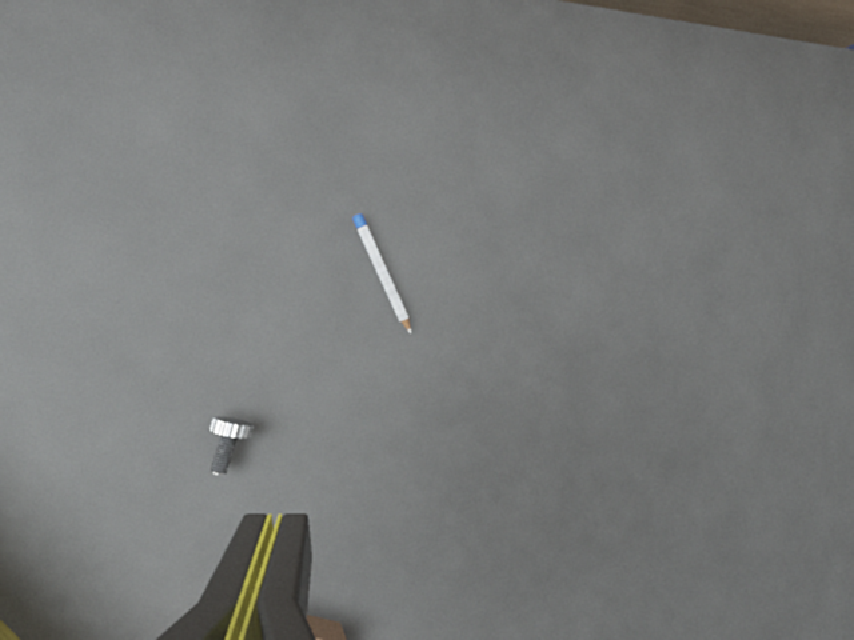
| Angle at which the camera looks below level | 68° |
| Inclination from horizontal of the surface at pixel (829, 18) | 90° |
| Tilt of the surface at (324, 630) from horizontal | 90° |
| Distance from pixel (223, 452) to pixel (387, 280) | 15 centimetres |
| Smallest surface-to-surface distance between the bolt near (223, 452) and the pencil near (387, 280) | 12 centimetres |
